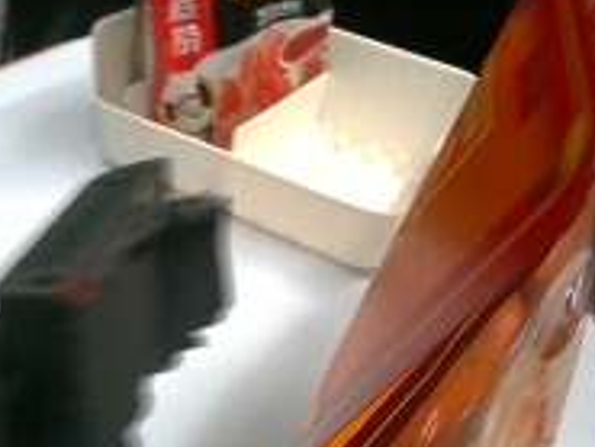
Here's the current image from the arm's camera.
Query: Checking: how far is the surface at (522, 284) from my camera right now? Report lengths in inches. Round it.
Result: That's 3 in.
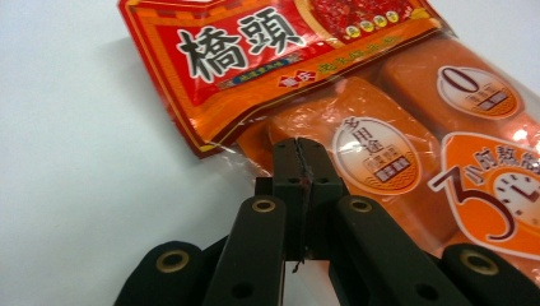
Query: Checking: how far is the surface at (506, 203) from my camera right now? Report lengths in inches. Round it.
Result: That's 4 in.
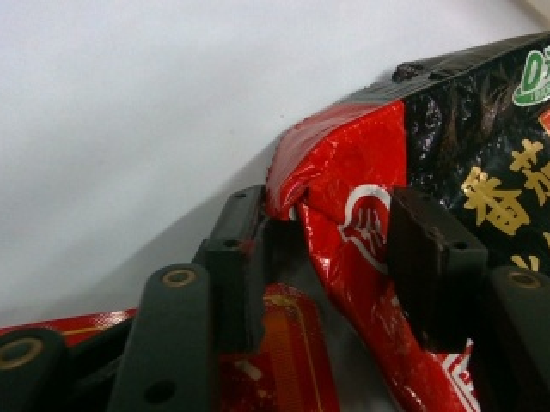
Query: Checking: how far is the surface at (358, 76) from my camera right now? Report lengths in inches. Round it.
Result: That's 6 in.
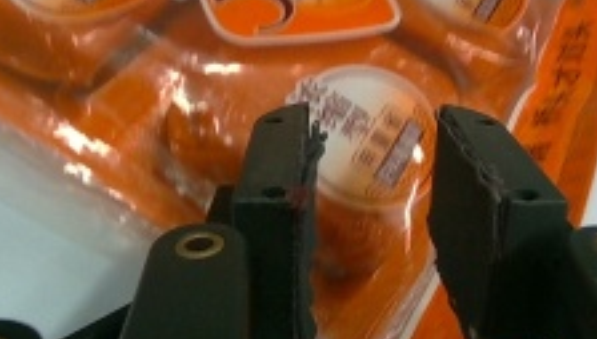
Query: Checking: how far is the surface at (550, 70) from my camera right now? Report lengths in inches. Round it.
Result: That's 6 in.
